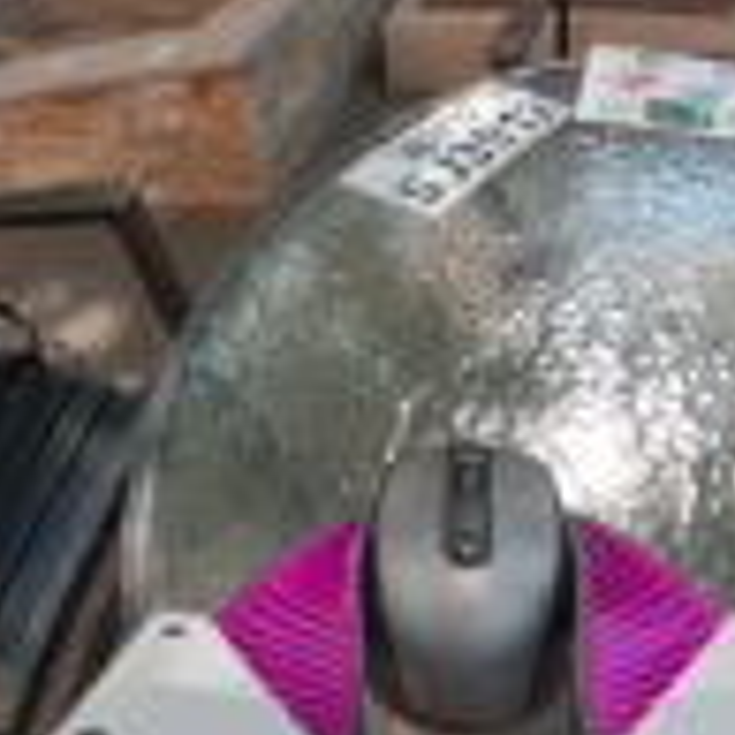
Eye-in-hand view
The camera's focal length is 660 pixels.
Query: At what distance from the camera does point (x=231, y=541) appear?
Result: 27.7 cm
Query: At what distance from the camera does point (x=155, y=564) appear?
Result: 27.3 cm
Query: At what distance from the camera does point (x=481, y=223) appear?
Result: 39.2 cm
Query: At what distance from the camera does point (x=34, y=579) appear?
Result: 60.3 cm
Query: At what distance from the camera does point (x=579, y=200) appear?
Result: 39.3 cm
Query: At what distance from the camera does point (x=466, y=155) appear?
Result: 44.0 cm
Query: How far away does point (x=329, y=3) sit from the point where this was shot?
Result: 190.5 cm
